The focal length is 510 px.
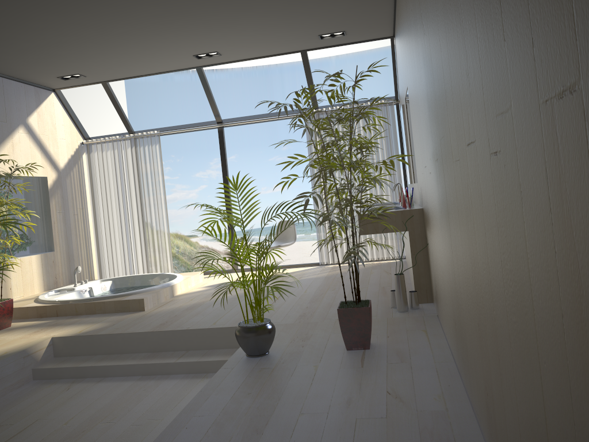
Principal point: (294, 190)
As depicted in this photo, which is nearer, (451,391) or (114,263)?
(451,391)

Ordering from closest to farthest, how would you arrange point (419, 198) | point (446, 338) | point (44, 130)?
point (446, 338), point (419, 198), point (44, 130)

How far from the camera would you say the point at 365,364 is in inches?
113

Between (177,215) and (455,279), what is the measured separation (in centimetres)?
1509

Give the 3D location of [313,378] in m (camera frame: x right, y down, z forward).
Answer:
(0.10, 1.01, 2.72)

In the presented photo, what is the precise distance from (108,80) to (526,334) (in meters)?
6.62

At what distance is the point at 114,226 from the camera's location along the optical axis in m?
7.33

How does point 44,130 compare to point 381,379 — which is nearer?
point 381,379

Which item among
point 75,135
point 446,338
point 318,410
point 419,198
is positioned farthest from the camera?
point 75,135

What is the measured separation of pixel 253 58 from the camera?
6382 mm

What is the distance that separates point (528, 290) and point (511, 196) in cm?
20

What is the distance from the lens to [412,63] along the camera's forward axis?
12.0 ft

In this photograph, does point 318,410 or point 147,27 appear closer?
point 318,410

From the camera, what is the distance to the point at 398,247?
662 centimetres

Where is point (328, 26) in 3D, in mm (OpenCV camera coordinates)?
(362, -1760, 5479)

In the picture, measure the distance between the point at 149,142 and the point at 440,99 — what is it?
5.73m

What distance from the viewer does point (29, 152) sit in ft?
20.7

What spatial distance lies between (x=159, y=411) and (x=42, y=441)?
0.65 metres

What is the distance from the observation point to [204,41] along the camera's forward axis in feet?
18.2

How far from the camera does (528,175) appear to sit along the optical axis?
95 centimetres

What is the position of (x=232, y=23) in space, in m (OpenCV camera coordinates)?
(-0.62, -1.66, 5.09)

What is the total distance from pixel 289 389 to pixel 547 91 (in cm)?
220

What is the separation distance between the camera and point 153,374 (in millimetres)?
3868
